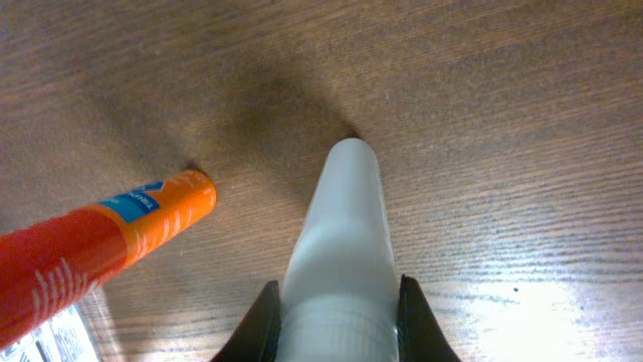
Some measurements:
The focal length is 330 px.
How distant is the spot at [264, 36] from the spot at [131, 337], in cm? I get 20.9 centimeters.
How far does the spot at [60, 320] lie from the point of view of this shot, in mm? I'd estimate 197 millimeters.
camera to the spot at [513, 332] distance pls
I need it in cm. I'd estimate 17.9 centimeters.
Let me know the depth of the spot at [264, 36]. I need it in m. Roughly 0.163 meters.
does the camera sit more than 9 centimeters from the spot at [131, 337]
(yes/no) yes
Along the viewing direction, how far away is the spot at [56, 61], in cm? The depth is 18.1 centimeters.
